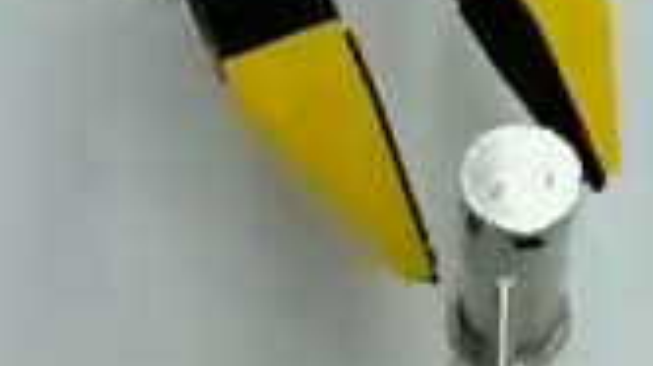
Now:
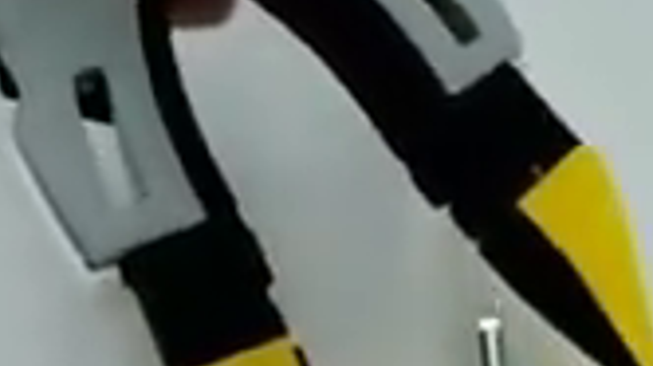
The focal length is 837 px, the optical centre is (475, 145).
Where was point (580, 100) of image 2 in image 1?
out of view
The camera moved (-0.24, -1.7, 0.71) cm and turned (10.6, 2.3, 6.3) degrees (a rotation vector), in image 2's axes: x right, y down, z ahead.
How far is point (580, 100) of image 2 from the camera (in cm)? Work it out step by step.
Match in image 1: out of view, so can't triangulate
Estimated depth ≈ 26.3 cm
